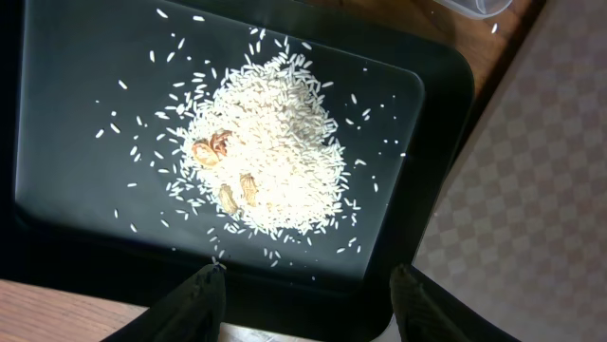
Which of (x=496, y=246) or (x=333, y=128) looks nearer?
(x=333, y=128)

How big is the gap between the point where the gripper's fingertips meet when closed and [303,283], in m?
0.14

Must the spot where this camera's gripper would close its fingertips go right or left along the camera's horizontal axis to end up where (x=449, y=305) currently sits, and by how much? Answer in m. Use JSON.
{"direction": "right", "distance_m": 0.032}

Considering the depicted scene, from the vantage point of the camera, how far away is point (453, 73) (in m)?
0.17

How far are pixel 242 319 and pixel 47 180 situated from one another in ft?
0.52

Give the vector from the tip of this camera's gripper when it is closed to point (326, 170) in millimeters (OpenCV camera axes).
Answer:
(15, -35, 109)

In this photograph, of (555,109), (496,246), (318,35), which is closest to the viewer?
(318,35)

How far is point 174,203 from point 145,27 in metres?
0.11

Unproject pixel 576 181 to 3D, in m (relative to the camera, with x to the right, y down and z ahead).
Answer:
(0.192, 0.007, 0.217)

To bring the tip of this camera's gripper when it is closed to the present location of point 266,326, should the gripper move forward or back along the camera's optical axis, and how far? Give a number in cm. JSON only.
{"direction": "forward", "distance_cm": 9.5}

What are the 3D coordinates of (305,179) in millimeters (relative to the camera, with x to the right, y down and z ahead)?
(0, 5, 202)

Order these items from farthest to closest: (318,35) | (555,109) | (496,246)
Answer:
(496,246) → (555,109) → (318,35)

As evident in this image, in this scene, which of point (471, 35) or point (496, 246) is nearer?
point (471, 35)

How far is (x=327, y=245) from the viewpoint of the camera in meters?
0.22

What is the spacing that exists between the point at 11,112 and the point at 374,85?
226mm

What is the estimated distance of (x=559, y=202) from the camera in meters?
0.22

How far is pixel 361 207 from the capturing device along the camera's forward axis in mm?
215

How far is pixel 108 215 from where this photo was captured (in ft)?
0.68

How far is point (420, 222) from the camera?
0.18m

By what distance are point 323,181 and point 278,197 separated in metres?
0.03

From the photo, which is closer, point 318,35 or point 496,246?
point 318,35

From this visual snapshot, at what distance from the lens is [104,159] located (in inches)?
7.86

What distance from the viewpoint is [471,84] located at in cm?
15.9

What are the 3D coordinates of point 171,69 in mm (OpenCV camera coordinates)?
(-83, -63, 188)

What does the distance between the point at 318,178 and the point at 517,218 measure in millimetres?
149

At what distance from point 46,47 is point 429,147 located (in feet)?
0.79

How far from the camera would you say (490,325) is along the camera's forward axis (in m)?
0.06
